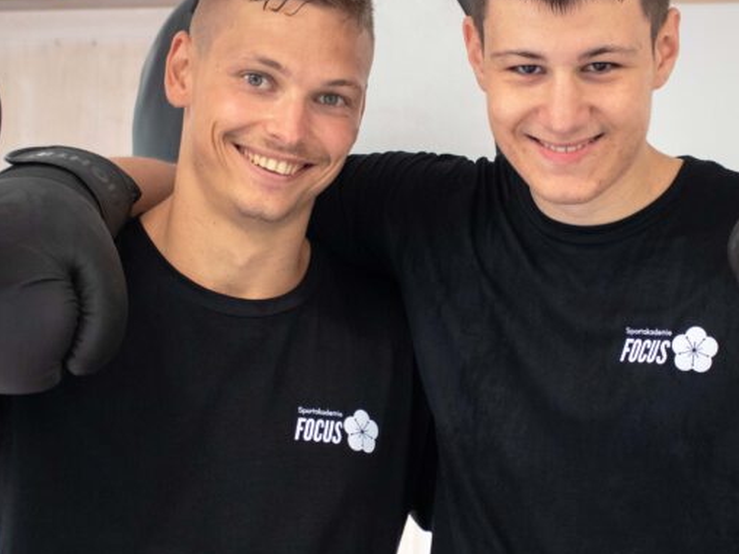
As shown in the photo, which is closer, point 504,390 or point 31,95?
point 504,390

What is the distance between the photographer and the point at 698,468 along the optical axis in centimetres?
155

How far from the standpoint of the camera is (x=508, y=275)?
164 centimetres

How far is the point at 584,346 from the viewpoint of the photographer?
5.18ft

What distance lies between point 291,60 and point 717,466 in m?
0.64

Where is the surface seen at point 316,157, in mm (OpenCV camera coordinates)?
(-59, -132, 1630)

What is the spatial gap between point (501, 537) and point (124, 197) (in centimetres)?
56

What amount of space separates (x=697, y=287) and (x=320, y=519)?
481 mm

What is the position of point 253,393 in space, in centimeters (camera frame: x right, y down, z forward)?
(-13, 13, 163)

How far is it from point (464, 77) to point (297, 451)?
1.79 ft

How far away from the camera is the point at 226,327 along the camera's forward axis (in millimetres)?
1643

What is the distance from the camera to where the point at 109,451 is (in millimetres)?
1584

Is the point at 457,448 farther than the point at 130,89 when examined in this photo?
No

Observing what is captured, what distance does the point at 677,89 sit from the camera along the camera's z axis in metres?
4.48

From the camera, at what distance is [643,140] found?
62.6 inches

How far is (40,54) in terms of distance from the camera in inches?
189

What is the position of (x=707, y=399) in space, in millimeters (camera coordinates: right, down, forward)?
(356, 129, 1544)

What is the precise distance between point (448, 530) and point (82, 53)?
3404mm

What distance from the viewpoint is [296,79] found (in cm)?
164

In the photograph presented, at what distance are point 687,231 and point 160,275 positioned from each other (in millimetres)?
583

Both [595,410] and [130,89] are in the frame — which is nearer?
[595,410]

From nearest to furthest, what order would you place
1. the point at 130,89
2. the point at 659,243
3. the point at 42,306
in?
the point at 42,306, the point at 659,243, the point at 130,89

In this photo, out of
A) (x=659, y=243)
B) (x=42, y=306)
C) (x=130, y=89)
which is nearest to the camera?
(x=42, y=306)
